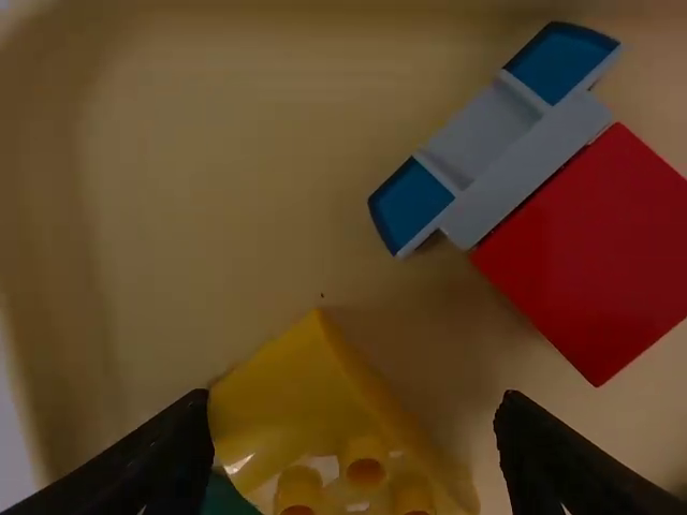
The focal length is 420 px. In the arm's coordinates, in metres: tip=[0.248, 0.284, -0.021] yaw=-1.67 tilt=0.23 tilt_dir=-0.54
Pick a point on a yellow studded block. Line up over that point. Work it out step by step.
Yellow studded block: pixel (310, 413)
Where the gripper would land: (354, 413)
Offset right in the picture ≈ -0.010 m
Offset up in the picture ≈ 0.008 m
Picture right, in the arm's axes = (cos(yaw), sin(yaw)) = (cos(-1.67), sin(-1.67)) = (-0.099, -0.995)
Picture up, in the arm's axes = (-sin(yaw), cos(yaw)) = (0.995, -0.099)
Move = offset right × picture right + offset up × picture up = -0.010 × (-0.099, -0.995) + 0.008 × (0.995, -0.099) = (0.009, 0.009) m
New position = tip + move = (0.248, 0.284) + (0.009, 0.009) = (0.257, 0.293) m
Length of the move = √(0.009² + 0.009²) = 0.013 m
Lined up before the move (within 0.02 m)? 0.013 < 0.02, so yes
